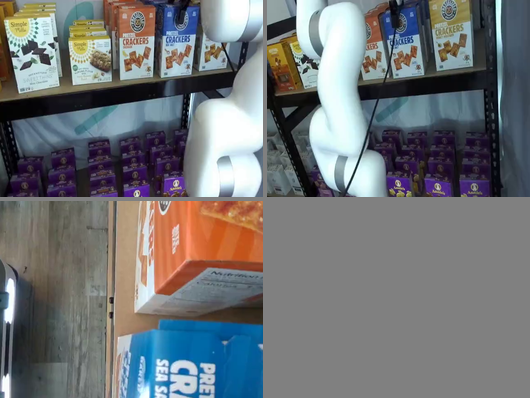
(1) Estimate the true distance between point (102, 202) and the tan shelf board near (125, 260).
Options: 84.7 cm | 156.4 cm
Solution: 84.7 cm
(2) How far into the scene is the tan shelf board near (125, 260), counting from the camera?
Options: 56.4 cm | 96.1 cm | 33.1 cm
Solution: 33.1 cm
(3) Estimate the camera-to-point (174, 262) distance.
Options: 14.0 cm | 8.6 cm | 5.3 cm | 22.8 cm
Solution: 14.0 cm
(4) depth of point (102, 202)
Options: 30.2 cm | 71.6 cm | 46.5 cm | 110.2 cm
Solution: 110.2 cm
